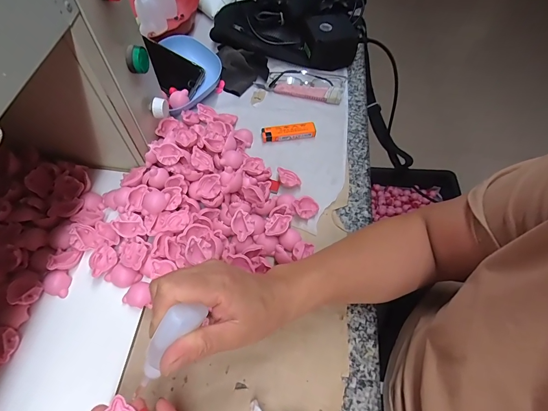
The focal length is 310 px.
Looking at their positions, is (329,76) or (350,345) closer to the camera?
(350,345)

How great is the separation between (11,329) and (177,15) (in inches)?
24.05

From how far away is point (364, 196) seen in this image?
43.0cm

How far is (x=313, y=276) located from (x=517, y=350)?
0.511 feet

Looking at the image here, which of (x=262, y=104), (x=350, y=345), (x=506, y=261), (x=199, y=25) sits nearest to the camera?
(x=506, y=261)

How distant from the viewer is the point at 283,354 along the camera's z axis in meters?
0.333

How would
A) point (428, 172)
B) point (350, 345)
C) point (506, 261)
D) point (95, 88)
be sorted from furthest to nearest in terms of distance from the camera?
point (428, 172), point (350, 345), point (95, 88), point (506, 261)

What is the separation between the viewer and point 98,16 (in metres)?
0.283

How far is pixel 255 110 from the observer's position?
50.5cm

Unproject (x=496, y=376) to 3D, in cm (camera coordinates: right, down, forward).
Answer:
(16.0, 12.4, 23.0)

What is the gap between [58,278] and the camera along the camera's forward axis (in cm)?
33.8

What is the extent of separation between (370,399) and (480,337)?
0.133 m

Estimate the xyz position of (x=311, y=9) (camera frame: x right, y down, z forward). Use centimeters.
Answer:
(6.8, -36.7, 58.5)

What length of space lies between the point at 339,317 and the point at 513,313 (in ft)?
0.551

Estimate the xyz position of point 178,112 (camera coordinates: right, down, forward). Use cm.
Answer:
(-15.0, -14.6, 48.5)

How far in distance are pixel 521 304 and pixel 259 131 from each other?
37.6 centimetres

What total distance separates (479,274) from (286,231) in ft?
0.656

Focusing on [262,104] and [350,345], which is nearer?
[350,345]

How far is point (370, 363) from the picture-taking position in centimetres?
33.1

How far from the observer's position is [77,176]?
0.401 m

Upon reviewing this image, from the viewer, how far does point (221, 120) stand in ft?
1.524

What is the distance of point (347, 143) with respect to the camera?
476 mm
